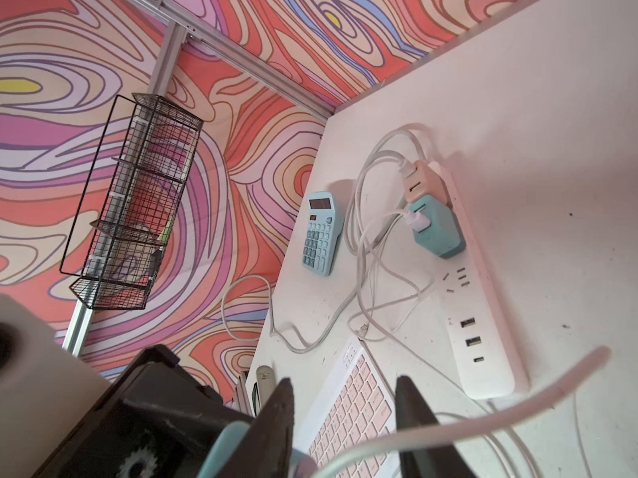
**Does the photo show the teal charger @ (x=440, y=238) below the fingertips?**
No.

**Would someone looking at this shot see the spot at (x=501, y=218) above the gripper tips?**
Yes.

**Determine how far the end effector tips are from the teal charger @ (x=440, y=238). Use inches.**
The fingertips are 6.5 inches from the teal charger @ (x=440, y=238).

